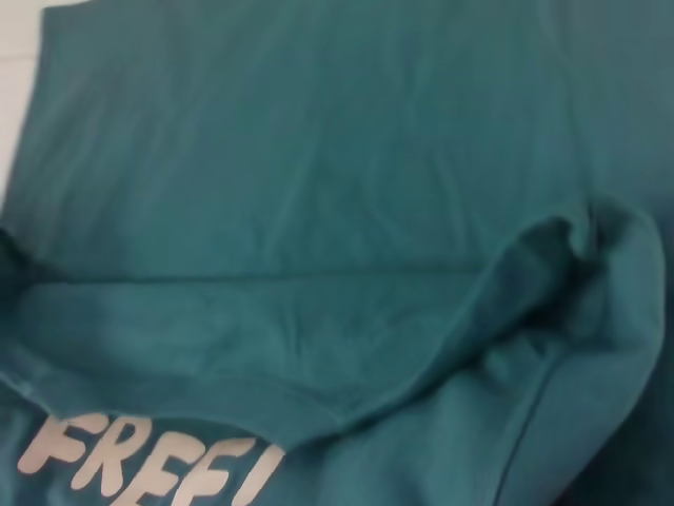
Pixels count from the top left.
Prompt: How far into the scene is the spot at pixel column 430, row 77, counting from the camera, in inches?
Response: The spot at pixel column 430, row 77 sits about 14.7 inches away.

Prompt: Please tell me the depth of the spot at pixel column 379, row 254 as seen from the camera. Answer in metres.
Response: 0.354 metres.

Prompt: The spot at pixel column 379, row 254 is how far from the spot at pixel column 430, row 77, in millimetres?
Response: Approximately 110 millimetres.

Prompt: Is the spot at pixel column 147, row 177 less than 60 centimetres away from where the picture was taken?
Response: Yes

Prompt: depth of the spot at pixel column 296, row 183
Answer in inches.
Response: I'd say 15.5 inches.

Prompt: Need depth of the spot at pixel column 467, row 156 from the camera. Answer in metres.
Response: The depth is 0.347 metres.

